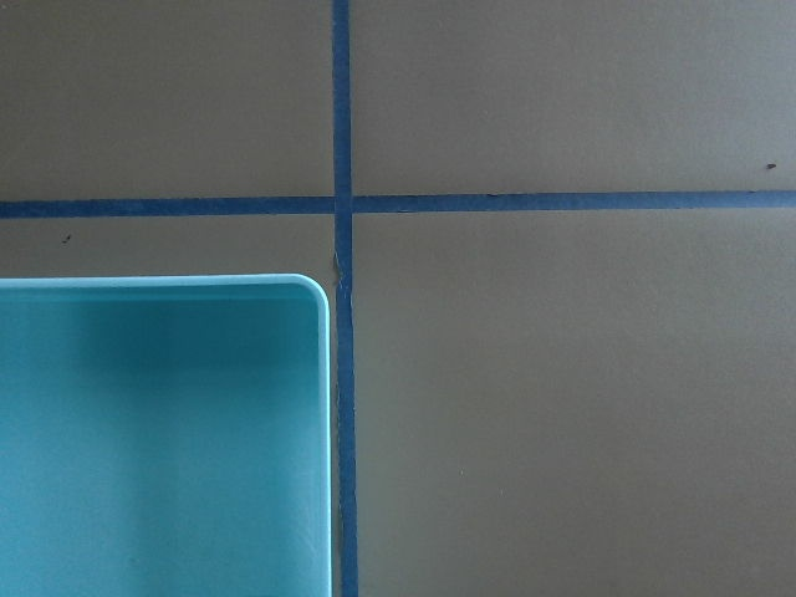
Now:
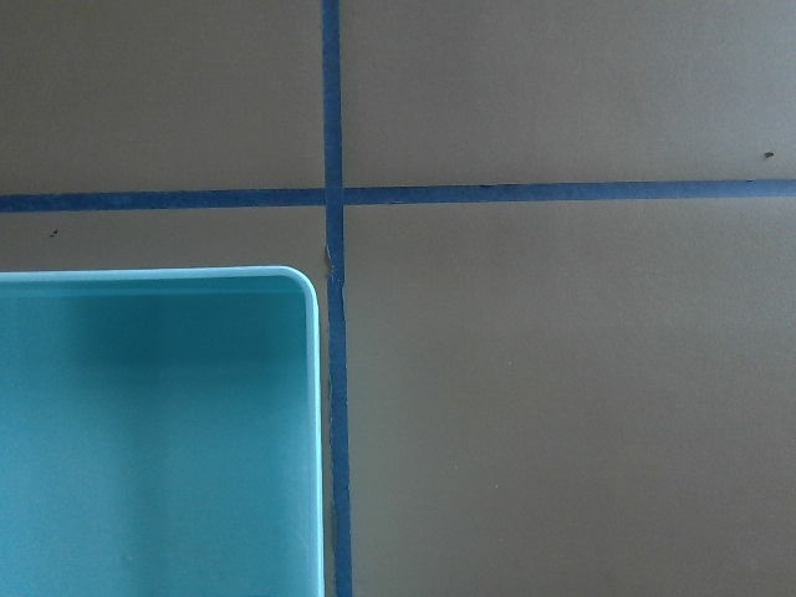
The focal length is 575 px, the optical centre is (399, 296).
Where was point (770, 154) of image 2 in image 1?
[772, 166]
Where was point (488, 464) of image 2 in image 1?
[493, 470]
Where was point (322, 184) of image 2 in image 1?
[332, 193]
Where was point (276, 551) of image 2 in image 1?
[283, 555]
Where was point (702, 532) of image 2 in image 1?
[704, 539]
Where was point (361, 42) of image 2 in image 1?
[370, 53]
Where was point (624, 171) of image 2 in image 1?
[629, 181]
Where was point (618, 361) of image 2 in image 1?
[622, 368]
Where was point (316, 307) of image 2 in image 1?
[328, 315]
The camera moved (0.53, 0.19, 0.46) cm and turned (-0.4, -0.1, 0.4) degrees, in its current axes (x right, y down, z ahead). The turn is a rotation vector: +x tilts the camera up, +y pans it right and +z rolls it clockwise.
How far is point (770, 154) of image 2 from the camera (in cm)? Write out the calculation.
In image 1: (772, 166)
Lens distortion: small
Without the rotation = (772, 166) rotated by (0.4, 0.1, -0.4) degrees = (773, 159)
Disparity in y = 159 - 154 = 5 px, too small to triangulate
Estimated depth ≈ 34.9 cm
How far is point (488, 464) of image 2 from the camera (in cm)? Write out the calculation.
In image 1: (493, 470)
Lens distortion: small
Without the rotation = (493, 470) rotated by (0.4, 0.1, -0.4) degrees = (495, 465)
Disparity in x = 495 - 488 = 7 px, too small to triangulate
Estimated depth ≈ 34.5 cm
